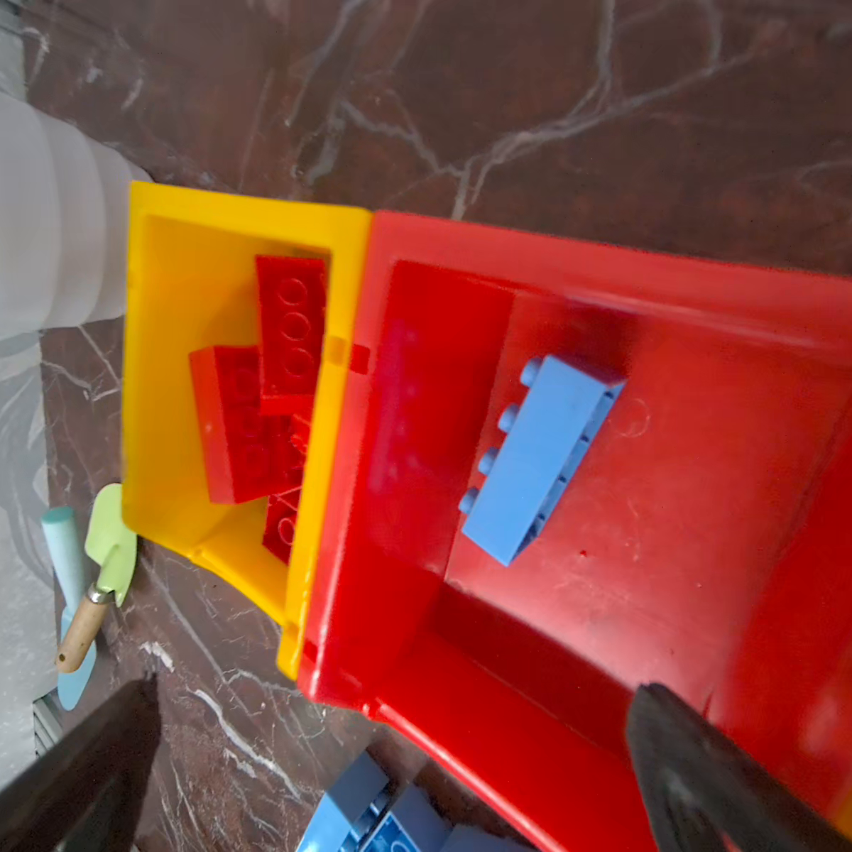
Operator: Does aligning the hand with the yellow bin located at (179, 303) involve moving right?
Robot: No.
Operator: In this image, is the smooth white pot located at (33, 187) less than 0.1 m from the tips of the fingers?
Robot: No.
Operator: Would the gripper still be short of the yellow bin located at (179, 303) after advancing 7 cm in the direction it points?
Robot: Yes.
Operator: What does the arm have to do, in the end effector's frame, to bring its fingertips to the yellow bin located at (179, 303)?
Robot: Left by 85 mm; up by 40 mm; forward by 145 mm.
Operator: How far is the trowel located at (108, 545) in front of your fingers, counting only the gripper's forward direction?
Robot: Approx. 271 mm.
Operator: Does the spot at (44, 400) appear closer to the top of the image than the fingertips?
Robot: Yes.
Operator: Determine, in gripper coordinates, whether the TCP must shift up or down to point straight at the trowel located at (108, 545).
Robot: Down.
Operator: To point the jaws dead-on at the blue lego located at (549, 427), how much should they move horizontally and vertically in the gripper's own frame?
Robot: Right by 51 mm; up by 23 mm.
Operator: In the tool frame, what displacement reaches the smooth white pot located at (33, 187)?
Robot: Left by 172 mm; up by 81 mm; forward by 203 mm.
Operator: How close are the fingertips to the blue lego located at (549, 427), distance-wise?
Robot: Approx. 87 mm.
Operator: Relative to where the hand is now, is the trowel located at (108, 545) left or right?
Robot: Left.
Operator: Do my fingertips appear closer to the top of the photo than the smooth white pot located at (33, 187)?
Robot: No.
